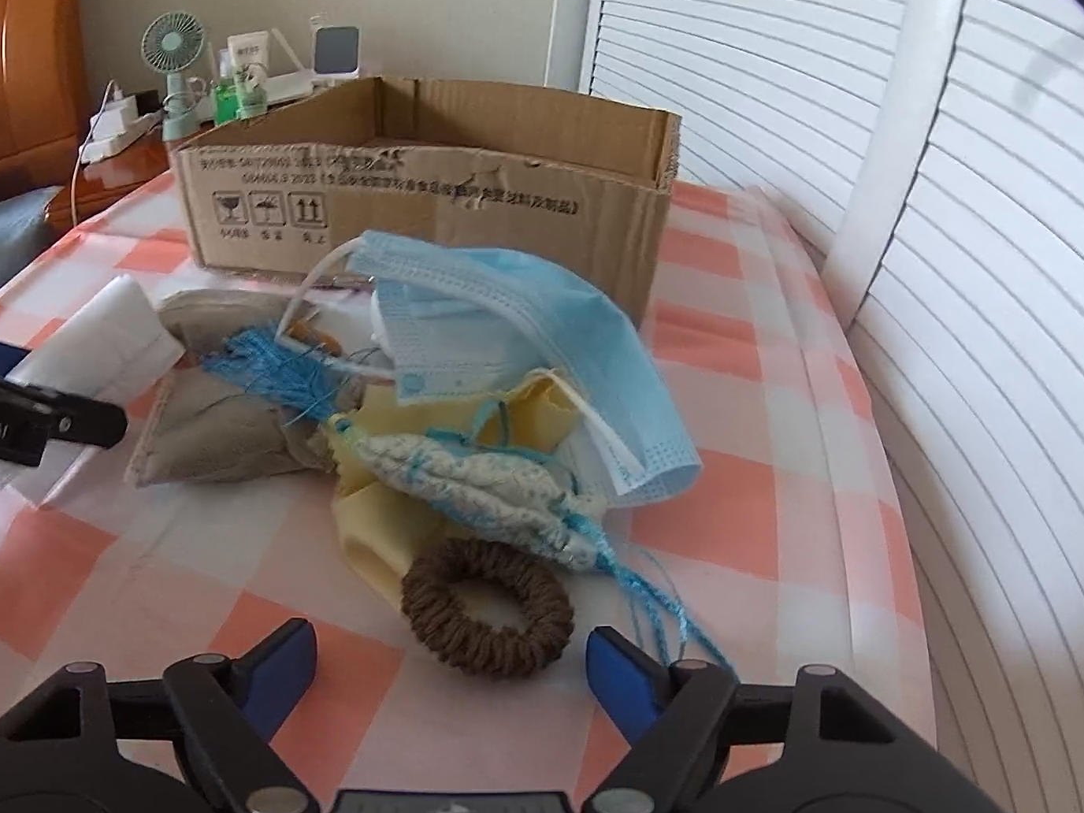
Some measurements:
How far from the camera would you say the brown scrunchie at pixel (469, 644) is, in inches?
5.9 inches

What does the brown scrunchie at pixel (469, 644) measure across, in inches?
1.9 inches

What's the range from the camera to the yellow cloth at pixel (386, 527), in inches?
7.0 inches

